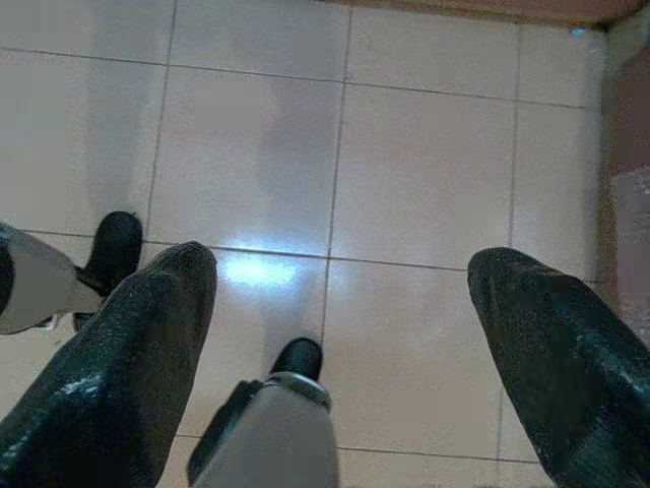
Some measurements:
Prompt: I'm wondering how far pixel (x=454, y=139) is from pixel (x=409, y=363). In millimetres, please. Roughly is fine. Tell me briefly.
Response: Roughly 365 mm.

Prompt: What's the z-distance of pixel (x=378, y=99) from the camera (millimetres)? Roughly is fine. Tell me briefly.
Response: 662 mm.

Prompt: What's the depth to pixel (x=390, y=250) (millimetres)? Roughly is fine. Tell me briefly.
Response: 649 mm from the camera.

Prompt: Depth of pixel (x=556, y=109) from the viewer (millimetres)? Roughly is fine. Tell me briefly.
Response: 681 mm.

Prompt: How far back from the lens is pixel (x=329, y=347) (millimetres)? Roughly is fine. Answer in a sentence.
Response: I'd say 636 mm.

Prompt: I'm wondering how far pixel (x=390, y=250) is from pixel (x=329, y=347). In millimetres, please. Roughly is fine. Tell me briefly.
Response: About 179 mm apart.

